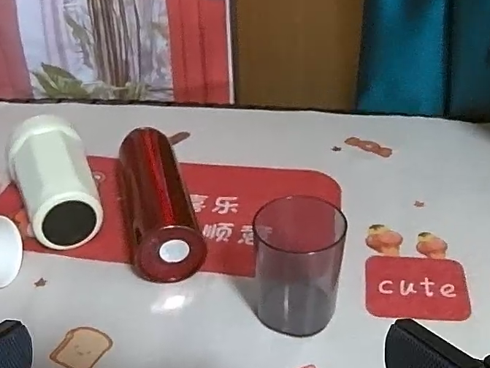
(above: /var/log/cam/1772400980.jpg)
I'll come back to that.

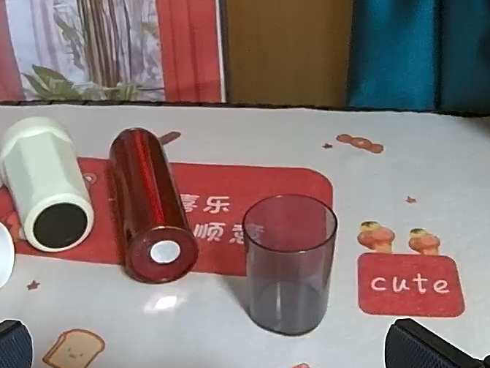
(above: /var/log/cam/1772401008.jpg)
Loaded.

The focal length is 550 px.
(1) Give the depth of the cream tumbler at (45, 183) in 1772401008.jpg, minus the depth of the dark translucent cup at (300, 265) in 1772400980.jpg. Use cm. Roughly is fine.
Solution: 12 cm
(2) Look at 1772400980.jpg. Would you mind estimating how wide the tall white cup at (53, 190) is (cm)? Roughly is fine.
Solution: 7 cm
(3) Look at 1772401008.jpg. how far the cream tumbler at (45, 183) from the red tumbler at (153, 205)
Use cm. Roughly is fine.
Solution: 10 cm
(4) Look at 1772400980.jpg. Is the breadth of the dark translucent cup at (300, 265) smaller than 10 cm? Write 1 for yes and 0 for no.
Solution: 1
